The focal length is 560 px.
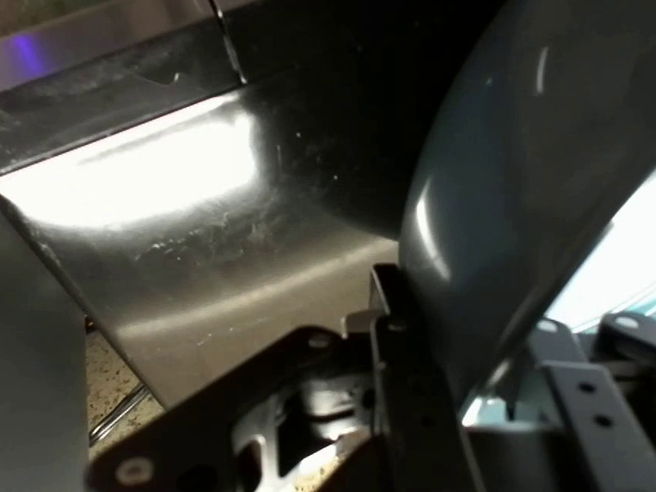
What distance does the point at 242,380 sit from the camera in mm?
106

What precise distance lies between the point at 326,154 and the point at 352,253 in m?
0.059

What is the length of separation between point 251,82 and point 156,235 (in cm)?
7.0

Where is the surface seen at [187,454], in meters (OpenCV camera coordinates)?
(-0.022, 0.033, 0.087)

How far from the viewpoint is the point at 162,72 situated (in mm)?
175

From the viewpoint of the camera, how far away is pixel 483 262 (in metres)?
0.112

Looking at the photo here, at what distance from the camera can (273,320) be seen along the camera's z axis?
27.2 cm

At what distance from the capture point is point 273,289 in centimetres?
25.8

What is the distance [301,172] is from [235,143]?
3.1 centimetres

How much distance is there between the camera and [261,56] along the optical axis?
0.605ft

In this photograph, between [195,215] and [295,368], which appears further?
[195,215]

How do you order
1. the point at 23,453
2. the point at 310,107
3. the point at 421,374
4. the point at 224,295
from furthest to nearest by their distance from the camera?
1. the point at 23,453
2. the point at 224,295
3. the point at 310,107
4. the point at 421,374

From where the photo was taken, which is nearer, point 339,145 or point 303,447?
point 303,447

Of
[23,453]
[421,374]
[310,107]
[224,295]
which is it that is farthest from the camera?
[23,453]

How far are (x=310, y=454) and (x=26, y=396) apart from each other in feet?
0.951

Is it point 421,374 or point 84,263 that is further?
point 84,263

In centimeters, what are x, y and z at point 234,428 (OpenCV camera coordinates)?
(-1.6, 3.1, 9.4)

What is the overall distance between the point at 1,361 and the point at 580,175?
34.6 centimetres

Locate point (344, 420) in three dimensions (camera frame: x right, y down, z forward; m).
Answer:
(0.003, 0.039, 0.124)

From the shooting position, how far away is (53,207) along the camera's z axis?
19.0cm

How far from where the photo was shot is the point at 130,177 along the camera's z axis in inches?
7.65

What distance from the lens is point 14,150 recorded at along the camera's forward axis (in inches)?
6.83

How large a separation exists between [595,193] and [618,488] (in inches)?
1.72
